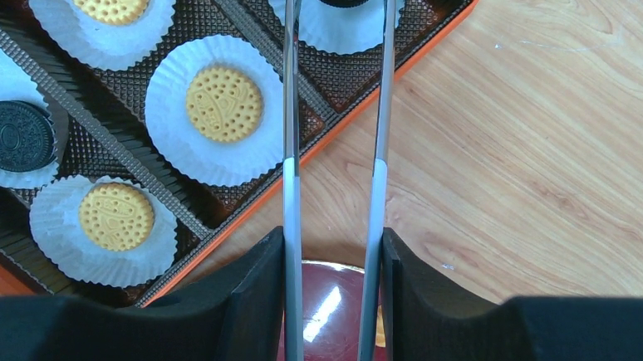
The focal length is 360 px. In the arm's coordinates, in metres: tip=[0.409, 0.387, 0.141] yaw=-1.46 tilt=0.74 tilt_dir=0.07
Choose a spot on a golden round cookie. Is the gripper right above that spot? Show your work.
Golden round cookie: at (115, 213)
Spot straight below the gripper: (335, 194)
Offset right in the image ≈ -0.150 m
Offset up in the image ≈ -0.011 m
Image right, in the arm's axes = (cos(yaw), sin(yaw)) = (cos(-1.46), sin(-1.46)) = (0.111, -0.994)
Image up, in the arm's axes = (-sin(yaw), cos(yaw)) = (0.994, 0.111)
Move = offset right * image right + offset up * image up = -0.150 * (0.111, -0.994) + (-0.011) * (0.994, 0.111) = (-0.028, 0.148) m
New position = tip + move = (0.409, 0.387) + (-0.028, 0.148) = (0.381, 0.535) m
Length of the move = sqrt((-0.028)^2 + 0.148^2) = 0.151 m
Lined up (within 0.02 m)? 0.151 >= 0.02, so no
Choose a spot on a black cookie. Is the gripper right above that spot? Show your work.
Black cookie: at (25, 124)
Spot straight below the gripper: (335, 194)
Offset right in the image ≈ -0.200 m
Offset up in the image ≈ 0.048 m
Image right, in the arm's axes = (cos(yaw), sin(yaw)) = (cos(-1.46), sin(-1.46)) = (0.111, -0.994)
Image up, in the arm's axes = (-sin(yaw), cos(yaw)) = (0.994, 0.111)
Move = offset right * image right + offset up * image up = -0.200 * (0.111, -0.994) + 0.048 * (0.994, 0.111) = (0.026, 0.204) m
New position = tip + move = (0.409, 0.387) + (0.026, 0.204) = (0.435, 0.591) m
Length of the move = sqrt(0.026^2 + 0.204^2) = 0.206 m
Lined up (within 0.02 m)? 0.206 >= 0.02, so no
